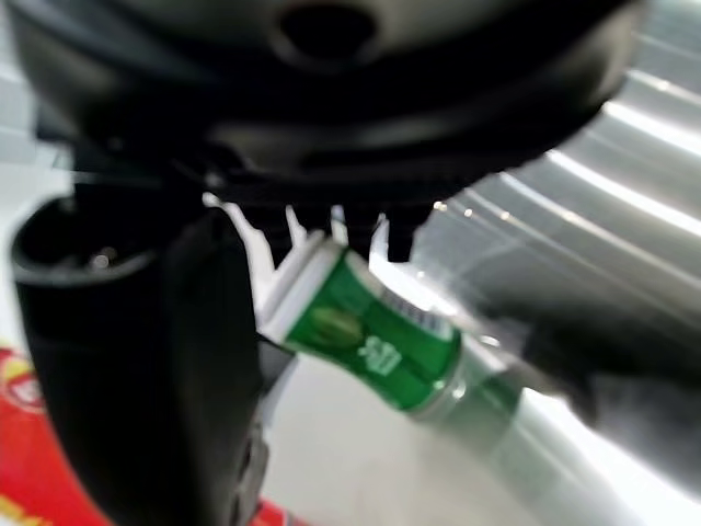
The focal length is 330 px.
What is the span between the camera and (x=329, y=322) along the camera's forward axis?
0.140 m

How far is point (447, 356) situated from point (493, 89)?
0.370 feet

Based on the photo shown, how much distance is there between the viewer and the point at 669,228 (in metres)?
0.122

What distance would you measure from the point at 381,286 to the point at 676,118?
0.347ft

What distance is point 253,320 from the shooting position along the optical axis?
9.3 cm

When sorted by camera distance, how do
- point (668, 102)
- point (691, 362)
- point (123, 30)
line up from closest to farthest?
point (123, 30), point (668, 102), point (691, 362)

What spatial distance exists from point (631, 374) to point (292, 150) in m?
0.163

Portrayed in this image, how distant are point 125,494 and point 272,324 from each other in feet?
0.230

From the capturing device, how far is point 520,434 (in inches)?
6.61

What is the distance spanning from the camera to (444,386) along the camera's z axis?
151mm

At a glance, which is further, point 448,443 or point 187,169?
point 448,443

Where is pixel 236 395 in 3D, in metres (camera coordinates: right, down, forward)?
(-0.032, 0.034, 0.094)

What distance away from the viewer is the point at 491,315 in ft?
0.592

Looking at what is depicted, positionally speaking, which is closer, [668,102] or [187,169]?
[187,169]

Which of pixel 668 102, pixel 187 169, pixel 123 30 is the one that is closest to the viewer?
pixel 123 30

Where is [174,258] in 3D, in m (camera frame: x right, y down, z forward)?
(-0.035, -0.003, 0.066)

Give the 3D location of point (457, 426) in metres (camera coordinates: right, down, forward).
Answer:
(0.059, 0.083, 0.180)

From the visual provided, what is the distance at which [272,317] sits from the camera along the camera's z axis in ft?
0.456

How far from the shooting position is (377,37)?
0.056m

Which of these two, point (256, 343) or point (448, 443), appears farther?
point (448, 443)

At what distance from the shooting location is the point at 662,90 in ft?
0.302

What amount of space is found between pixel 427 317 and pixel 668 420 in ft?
0.441

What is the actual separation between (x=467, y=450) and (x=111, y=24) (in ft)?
0.691
